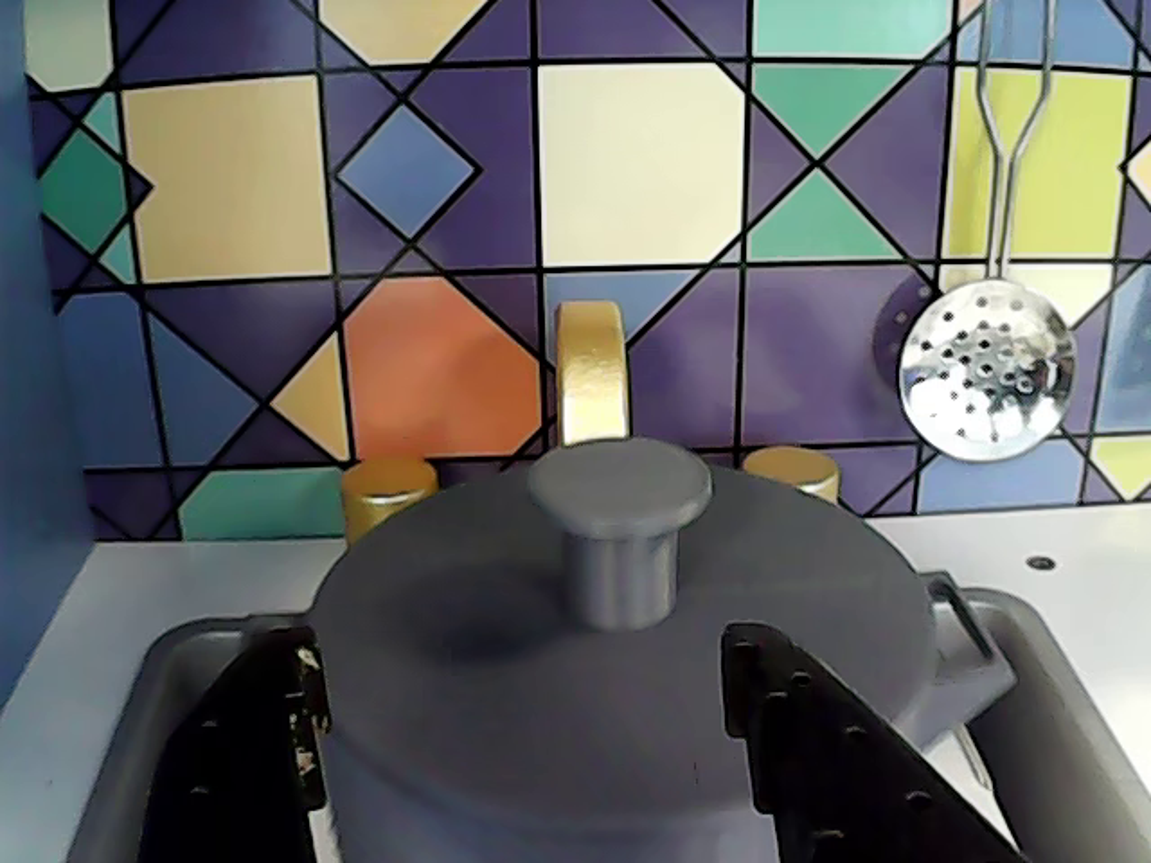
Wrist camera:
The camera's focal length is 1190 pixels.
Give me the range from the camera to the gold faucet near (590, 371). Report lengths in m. 0.258 m
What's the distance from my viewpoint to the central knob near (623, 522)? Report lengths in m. 0.152 m
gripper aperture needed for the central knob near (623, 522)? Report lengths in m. 0.021 m
